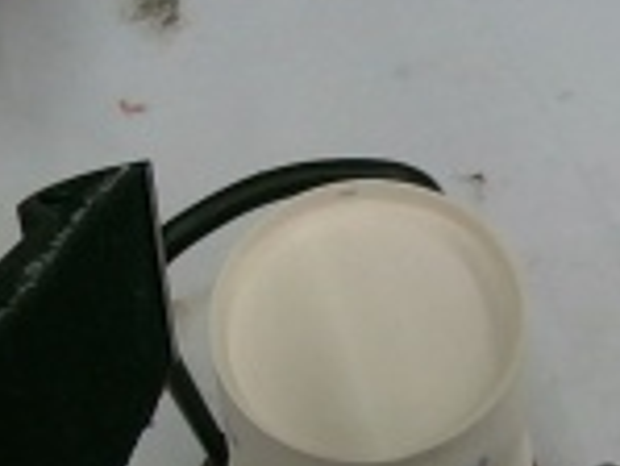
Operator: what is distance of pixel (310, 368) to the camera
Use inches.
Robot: 6 in.
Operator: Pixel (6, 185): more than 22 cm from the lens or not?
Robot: yes
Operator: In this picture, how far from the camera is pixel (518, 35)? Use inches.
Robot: 15 in, roughly.
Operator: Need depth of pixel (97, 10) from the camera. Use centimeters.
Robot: Somewhere near 40 cm.
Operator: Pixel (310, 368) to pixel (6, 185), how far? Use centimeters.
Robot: Looks like 23 cm.
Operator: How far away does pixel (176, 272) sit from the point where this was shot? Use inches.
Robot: I'd estimate 13 in.
